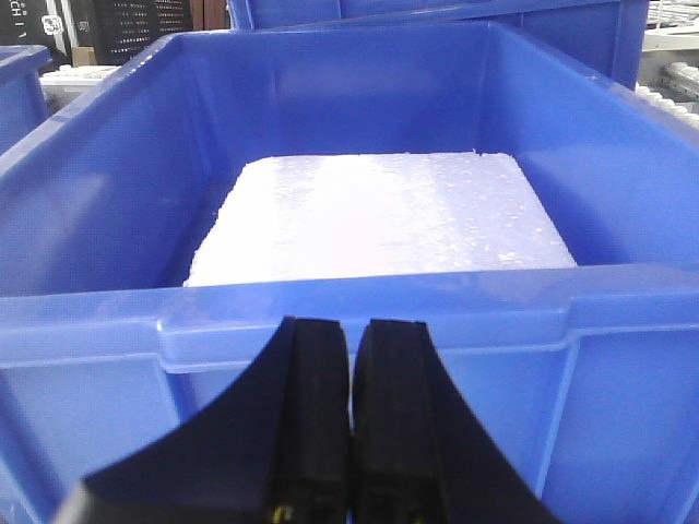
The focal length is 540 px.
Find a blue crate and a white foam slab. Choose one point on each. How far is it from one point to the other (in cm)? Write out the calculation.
Blue crate: at (360, 317), depth ≈ 16.4 cm
White foam slab: at (382, 213), depth ≈ 40.9 cm
Gap across the image ≈ 5.1 cm
Depth gap = 40.9 − 16.4 = 24.5 cm
Total distance = √(gap across the image² + depth gap²) = √(5.1² + 24.5²) = 25.0 cm
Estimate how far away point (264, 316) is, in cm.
16.5
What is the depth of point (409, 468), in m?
0.078
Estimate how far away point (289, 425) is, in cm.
8.2
